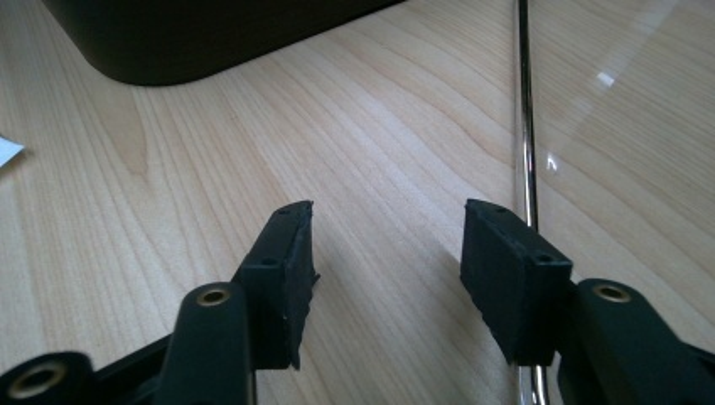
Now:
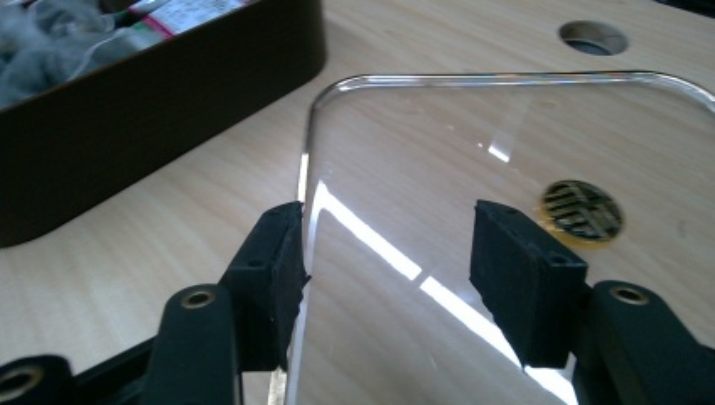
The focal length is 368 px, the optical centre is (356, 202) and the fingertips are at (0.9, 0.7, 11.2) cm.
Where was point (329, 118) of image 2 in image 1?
[538, 7]
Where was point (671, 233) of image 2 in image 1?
out of view
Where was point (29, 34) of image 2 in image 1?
out of view
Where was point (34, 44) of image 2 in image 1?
out of view
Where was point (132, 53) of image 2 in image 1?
out of view
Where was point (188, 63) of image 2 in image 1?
out of view
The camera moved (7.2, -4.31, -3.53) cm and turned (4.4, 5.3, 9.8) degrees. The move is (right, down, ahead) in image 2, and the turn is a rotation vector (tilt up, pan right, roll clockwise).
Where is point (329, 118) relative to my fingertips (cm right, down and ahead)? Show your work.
Match in image 1: (538, 7)
Lens distortion: small
Corrected for the turn = (538, 7) rotated by (-4.4, -5.3, -9.8) degrees = (461, 25)
Disparity in x = 461 − 329 = 132 px
Pixels from centre = 461 − 356 = 105 px
Depth = (focal length × move right − pixels from centre × move ahead) ÷ disparity = (368 × 7.2 − 105 × (-3.53)) ÷ 132 = (2649.6 − (-370.65)) ÷ 132 = 3020.25 ÷ 132 = 22.9 cm
Right of the camera = (x − centre x) × depth ÷ focal length = (329 − 356) × 22.9 ÷ 368 = -1.7 cm
Down from the camera = (y − centre y) × depth ÷ focal length = (118 − 202) × 22.9 ÷ 368 = -5.2 cm
Offset = (right, down, depth) − fingertips = (-1.7, -5.2, 22.9) − (0.9, 0.7, 11.2) = (-2.6, -5.9, 11.7) cm
Would the fingertips close on that exact spot? no
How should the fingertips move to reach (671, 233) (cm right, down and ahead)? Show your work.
Match in image 1: out of view, so can't triangulate
Depth ≈ 17.7 cm
Right of the camera = (x − centre x) × depth ÷ focal length = (671 − 356) × 17.7 ÷ 368 = 15.2 cm
Down from the camera = (y − centre y) × depth ÷ focal length = (233 − 202) × 17.7 ÷ 368 = 1.5 cm
Offset = (right, down, depth) − fingertips = (15.2, 1.5, 17.7) − (0.9, 0.7, 11.2) = (14.3, 0.8, 6.5) cm
Would the fingertips close on that exact spot? no
